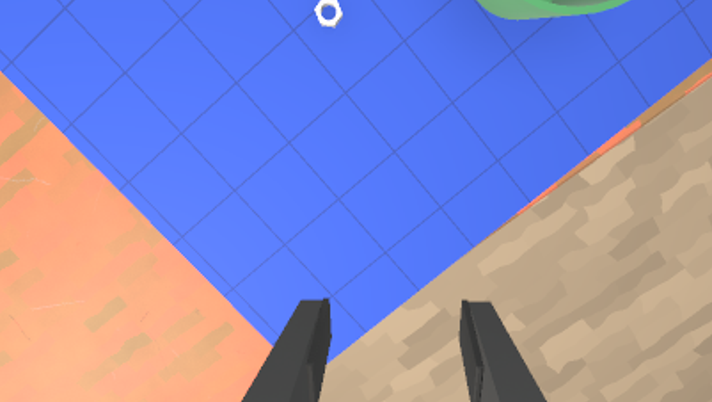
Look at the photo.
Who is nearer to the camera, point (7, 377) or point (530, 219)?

Point (7, 377).

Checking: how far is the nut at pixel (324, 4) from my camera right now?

257 mm.

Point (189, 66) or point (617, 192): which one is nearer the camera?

Point (189, 66).

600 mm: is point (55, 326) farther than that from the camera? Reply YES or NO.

NO.

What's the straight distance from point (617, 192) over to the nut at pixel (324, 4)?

1122 mm.

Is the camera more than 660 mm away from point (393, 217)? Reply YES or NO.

NO.

